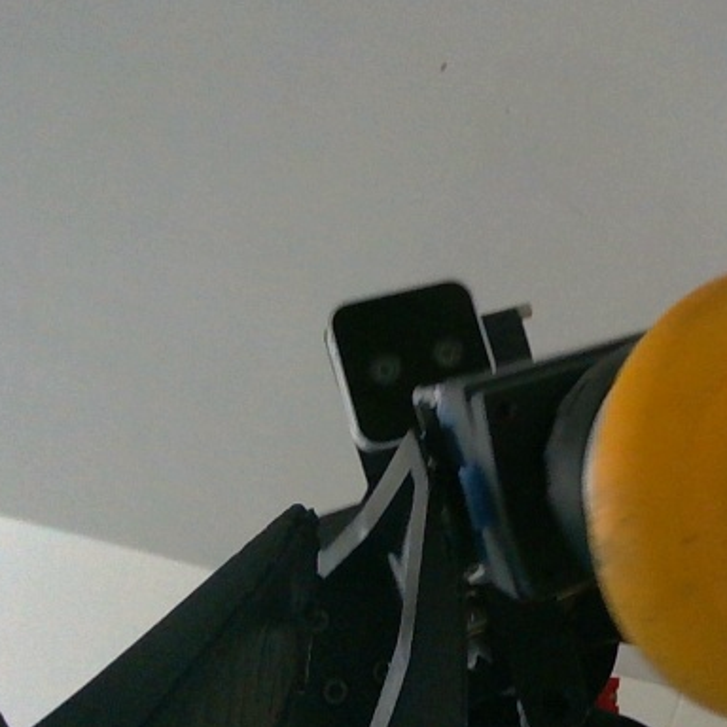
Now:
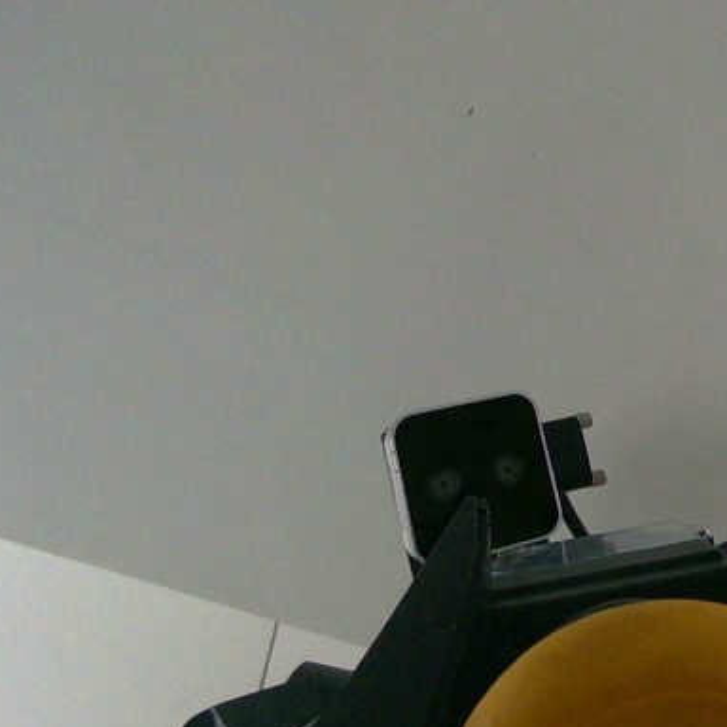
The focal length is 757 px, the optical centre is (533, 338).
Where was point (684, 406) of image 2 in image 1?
hidden
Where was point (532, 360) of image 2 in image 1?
hidden
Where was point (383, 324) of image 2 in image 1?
[364, 284]
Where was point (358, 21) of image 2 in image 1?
out of view
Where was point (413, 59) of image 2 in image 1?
[384, 15]
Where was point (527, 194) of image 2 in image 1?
[503, 149]
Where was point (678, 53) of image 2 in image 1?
[651, 3]
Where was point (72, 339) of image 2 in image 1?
[52, 309]
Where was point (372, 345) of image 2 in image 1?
hidden
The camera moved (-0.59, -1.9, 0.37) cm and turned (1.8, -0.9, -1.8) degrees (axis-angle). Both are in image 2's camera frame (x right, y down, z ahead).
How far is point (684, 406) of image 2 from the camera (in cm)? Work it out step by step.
In image 1: hidden, so can't triangulate
Estimated depth ≈ 68.8 cm
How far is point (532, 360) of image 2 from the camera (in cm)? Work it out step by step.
In image 1: hidden, so can't triangulate
Estimated depth ≈ 67.8 cm
